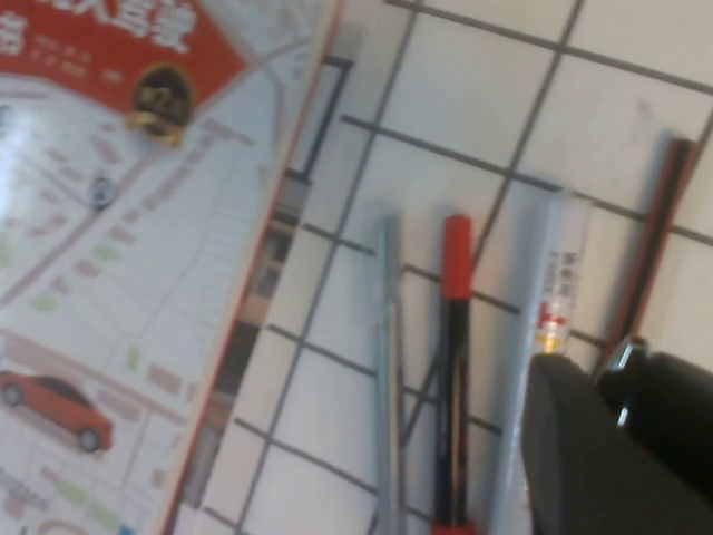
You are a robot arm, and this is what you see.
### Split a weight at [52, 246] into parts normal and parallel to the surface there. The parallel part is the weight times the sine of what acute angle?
1 deg

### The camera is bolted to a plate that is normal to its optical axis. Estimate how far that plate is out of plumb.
70 deg

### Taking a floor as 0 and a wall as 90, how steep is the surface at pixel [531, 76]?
0 deg

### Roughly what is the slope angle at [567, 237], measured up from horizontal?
10 deg

